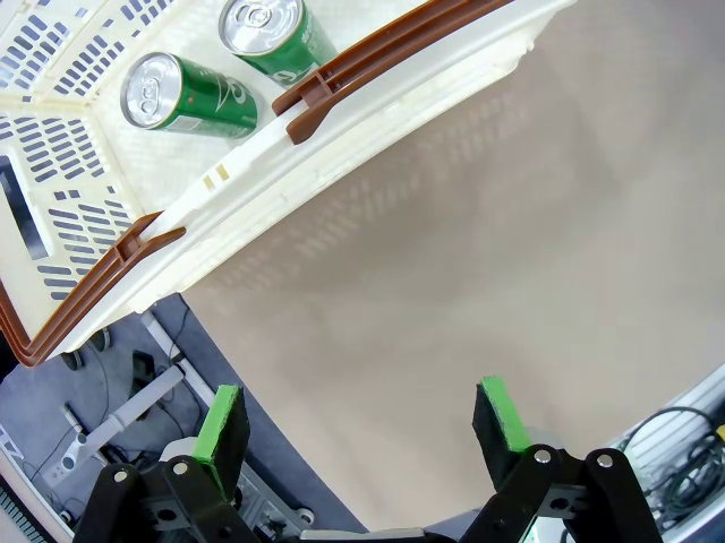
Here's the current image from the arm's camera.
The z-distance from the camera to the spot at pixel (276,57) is 8.1 inches.
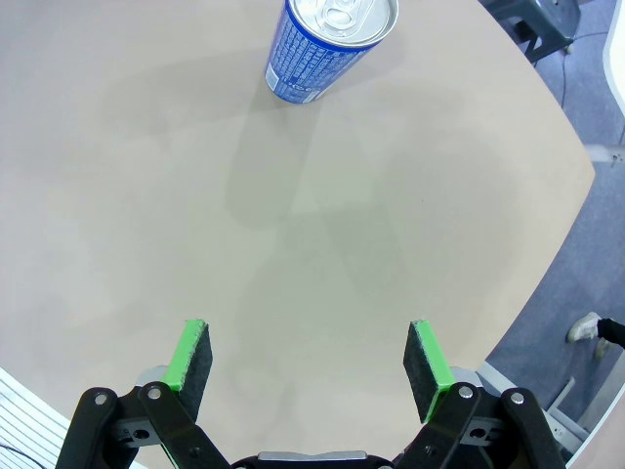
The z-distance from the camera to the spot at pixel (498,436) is 3.2 inches.
